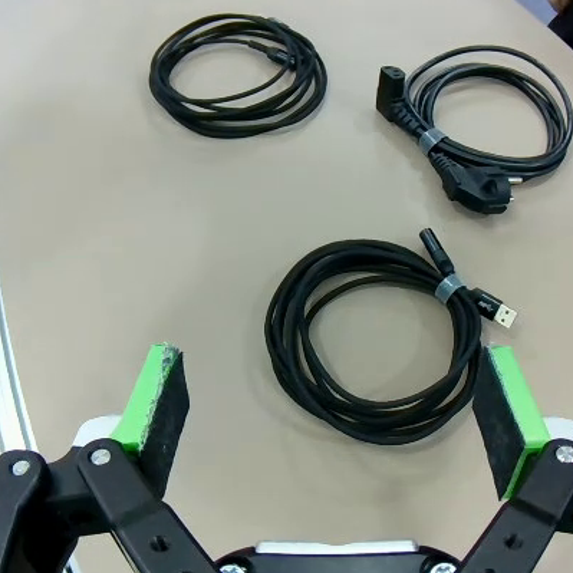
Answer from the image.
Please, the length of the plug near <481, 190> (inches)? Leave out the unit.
2.1
